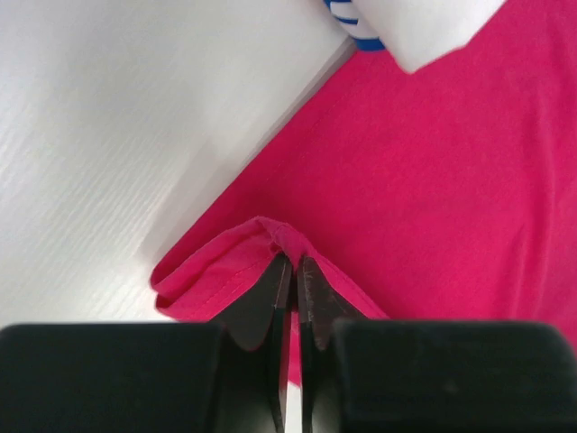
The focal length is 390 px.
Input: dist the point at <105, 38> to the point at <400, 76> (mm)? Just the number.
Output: 147
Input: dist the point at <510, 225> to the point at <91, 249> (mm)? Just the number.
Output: 264
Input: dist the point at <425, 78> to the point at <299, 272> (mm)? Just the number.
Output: 154
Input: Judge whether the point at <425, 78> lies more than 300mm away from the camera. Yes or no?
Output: no
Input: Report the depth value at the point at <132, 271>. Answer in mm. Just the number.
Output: 201
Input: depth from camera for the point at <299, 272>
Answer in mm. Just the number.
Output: 123
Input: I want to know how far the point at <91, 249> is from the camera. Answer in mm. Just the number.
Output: 192
